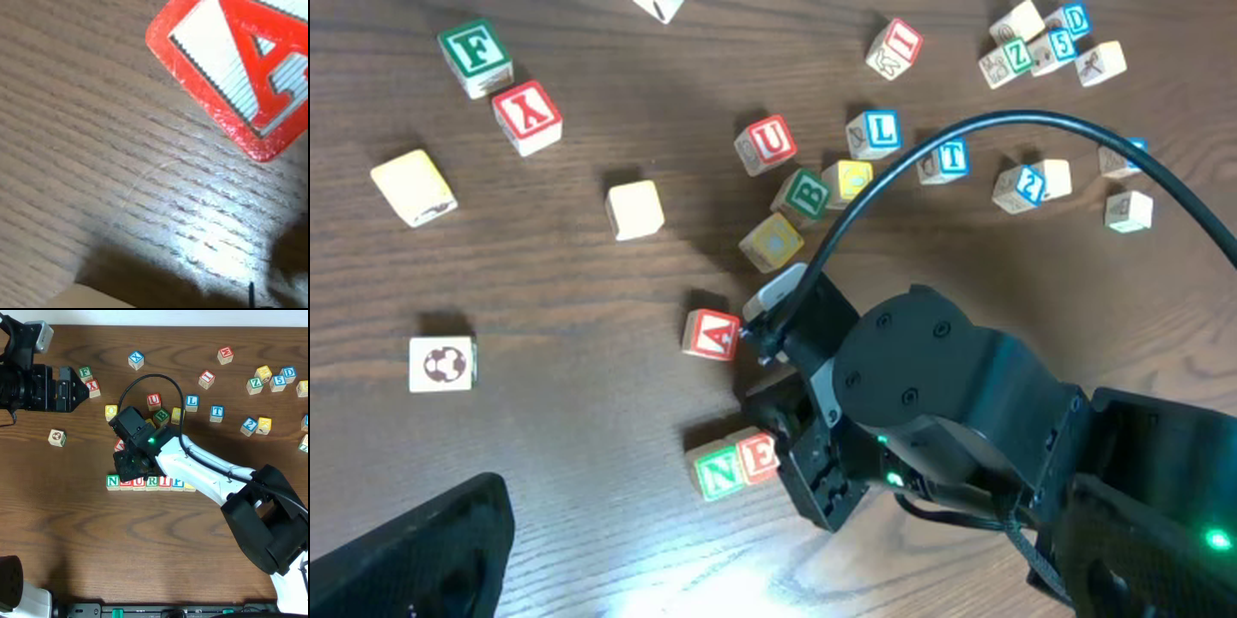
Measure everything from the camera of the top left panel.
<question>Estimate the camera's range to the cube @ x=274, y=35.</question>
<answer>70 mm, roughly.</answer>
<question>Say the depth of pixel x=173, y=301.</question>
<answer>Roughly 120 mm from the viewpoint.</answer>
<question>Work out how far the cube @ x=274, y=35 is from pixel x=62, y=23.</question>
<answer>The distance is about 65 mm.</answer>
<question>Report the depth value at pixel x=62, y=23.</question>
<answer>I'd say 120 mm.</answer>
